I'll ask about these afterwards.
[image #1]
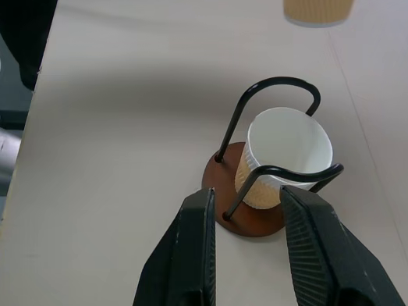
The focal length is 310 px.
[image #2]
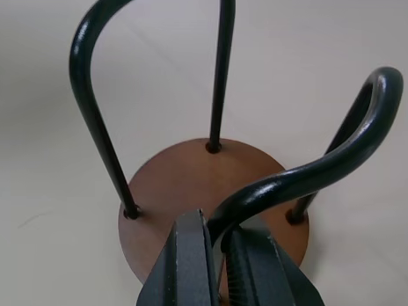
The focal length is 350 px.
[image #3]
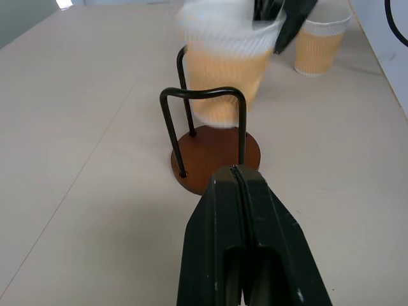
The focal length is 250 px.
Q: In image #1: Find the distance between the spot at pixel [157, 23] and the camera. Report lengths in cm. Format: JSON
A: {"result_cm": 42.1}
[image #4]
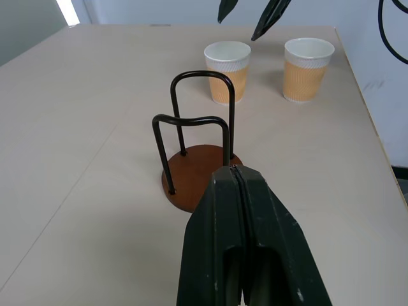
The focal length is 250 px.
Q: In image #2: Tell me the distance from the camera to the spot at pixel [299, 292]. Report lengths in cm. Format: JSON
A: {"result_cm": 6.6}
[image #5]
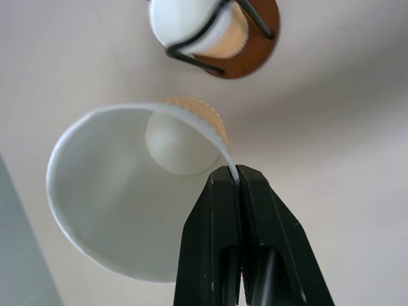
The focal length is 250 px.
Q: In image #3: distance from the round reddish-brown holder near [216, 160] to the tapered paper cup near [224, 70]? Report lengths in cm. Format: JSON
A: {"result_cm": 12.1}
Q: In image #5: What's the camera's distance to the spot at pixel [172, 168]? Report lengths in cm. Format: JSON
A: {"result_cm": 16.5}
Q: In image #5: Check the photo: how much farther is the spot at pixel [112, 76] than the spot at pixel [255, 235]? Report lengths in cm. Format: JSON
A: {"result_cm": 30.5}
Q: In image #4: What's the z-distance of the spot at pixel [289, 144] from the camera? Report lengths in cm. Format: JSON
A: {"result_cm": 35.0}
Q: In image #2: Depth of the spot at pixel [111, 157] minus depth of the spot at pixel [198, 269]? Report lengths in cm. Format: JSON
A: {"result_cm": 5.8}
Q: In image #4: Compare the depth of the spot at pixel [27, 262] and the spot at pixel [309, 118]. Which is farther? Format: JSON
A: {"result": "spot at pixel [309, 118]"}
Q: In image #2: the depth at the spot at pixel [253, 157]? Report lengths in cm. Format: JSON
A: {"result_cm": 20.8}
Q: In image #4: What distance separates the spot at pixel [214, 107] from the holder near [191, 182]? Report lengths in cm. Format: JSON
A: {"result_cm": 16.4}
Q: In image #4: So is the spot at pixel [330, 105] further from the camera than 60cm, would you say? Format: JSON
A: {"result": false}
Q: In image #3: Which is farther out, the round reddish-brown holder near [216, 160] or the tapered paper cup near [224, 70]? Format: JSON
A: {"result": "round reddish-brown holder"}
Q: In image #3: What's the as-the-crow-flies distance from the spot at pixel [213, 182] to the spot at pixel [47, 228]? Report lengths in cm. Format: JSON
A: {"result_cm": 26.8}
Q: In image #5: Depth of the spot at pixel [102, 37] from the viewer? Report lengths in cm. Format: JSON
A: {"result_cm": 36.0}
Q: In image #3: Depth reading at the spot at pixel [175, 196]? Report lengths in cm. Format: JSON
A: {"result_cm": 27.4}
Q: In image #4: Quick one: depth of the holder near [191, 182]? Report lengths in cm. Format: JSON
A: {"result_cm": 30.4}
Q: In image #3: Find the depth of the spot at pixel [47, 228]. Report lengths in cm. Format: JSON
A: {"result_cm": 27.0}
